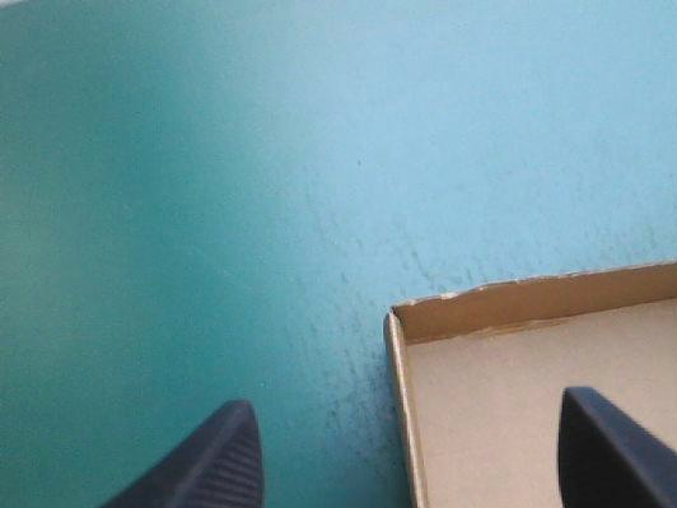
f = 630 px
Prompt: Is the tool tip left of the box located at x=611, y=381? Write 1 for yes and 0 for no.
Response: 1

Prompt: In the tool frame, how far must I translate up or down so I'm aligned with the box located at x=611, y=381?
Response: 12.1 cm down.

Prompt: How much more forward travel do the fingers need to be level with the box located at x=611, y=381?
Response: 22.8 cm.

